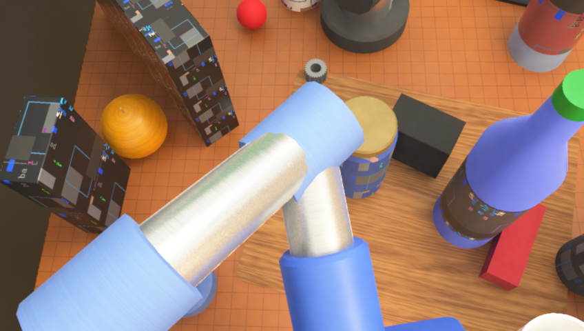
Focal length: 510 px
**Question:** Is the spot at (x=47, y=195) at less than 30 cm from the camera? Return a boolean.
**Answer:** false

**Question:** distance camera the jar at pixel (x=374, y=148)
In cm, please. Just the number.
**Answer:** 49.8

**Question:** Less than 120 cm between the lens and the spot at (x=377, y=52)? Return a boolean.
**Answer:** true

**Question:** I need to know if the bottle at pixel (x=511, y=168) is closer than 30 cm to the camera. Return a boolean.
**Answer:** false

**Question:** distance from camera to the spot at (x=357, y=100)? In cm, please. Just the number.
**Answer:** 51.8

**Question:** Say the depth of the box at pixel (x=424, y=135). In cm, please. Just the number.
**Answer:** 57.0

